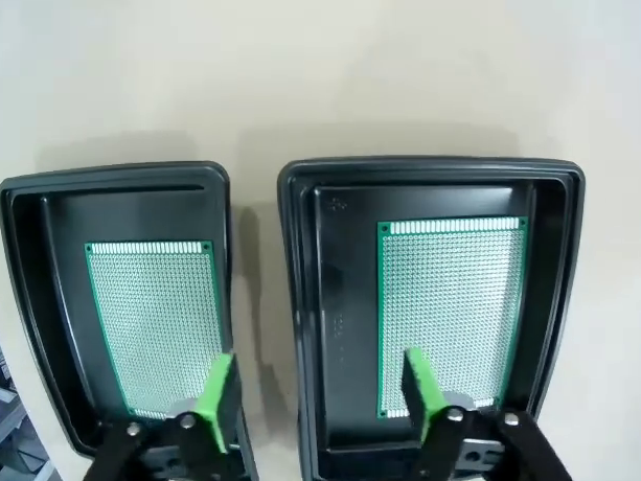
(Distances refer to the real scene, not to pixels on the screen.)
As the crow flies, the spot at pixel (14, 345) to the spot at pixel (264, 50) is 22.8 cm.
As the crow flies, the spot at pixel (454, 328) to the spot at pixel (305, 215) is 10.2 cm.
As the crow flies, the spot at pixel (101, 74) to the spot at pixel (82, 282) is 10.7 cm.
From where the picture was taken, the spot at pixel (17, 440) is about 133.3 cm away.
